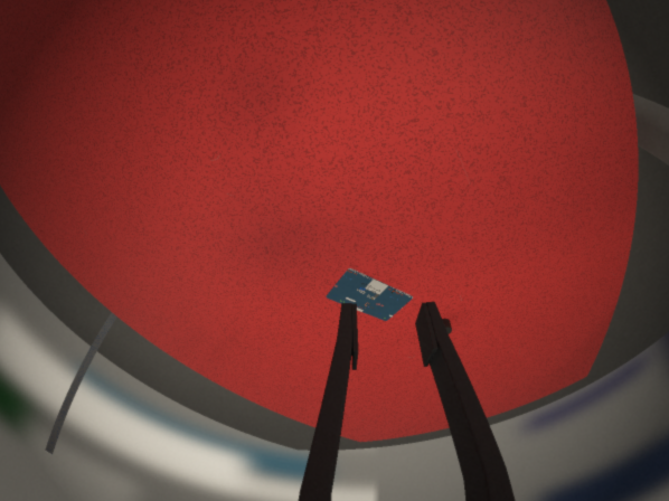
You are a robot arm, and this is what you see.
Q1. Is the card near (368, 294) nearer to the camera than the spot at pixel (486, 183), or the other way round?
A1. the spot at pixel (486, 183)

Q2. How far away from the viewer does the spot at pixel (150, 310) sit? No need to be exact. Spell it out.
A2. three hundred sixty-nine millimetres

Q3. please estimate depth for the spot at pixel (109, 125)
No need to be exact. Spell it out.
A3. one hundred seventy-nine millimetres

